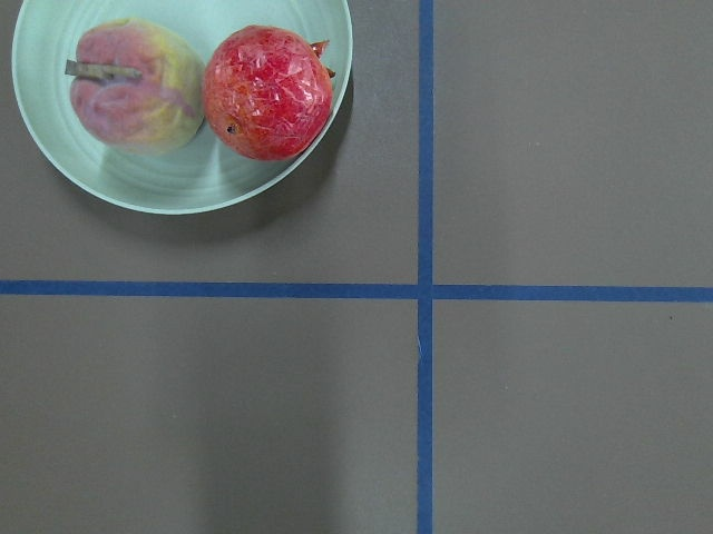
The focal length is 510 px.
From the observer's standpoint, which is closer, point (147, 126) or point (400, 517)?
point (147, 126)

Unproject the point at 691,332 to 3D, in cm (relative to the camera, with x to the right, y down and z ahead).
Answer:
(22.5, 4.5, 34.4)

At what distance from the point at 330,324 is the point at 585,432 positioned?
0.184 meters

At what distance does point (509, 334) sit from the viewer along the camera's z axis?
34.7cm

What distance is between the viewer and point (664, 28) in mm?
360

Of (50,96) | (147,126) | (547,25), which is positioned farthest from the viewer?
(547,25)

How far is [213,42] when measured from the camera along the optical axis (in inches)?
14.13

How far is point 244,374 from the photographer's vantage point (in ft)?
1.143

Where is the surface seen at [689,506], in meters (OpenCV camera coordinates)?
(0.218, 0.159, 0.335)

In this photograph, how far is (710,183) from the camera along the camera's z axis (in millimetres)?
351

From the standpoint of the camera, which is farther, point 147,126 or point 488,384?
point 488,384

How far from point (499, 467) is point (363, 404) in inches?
3.89

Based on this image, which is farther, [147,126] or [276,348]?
[276,348]

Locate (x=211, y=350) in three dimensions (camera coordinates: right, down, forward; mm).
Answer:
(-99, 59, 350)

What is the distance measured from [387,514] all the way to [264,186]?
22.9 cm

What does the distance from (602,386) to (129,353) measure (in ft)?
1.048

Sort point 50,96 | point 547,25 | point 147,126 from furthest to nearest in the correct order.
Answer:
point 547,25
point 50,96
point 147,126

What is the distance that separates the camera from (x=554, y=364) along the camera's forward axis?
1.130ft

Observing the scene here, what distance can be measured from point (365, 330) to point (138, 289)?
159mm

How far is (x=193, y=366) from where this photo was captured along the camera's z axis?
349 mm

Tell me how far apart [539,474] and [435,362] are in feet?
0.328

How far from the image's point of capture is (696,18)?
0.360 meters

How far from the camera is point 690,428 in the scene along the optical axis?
33.9 centimetres
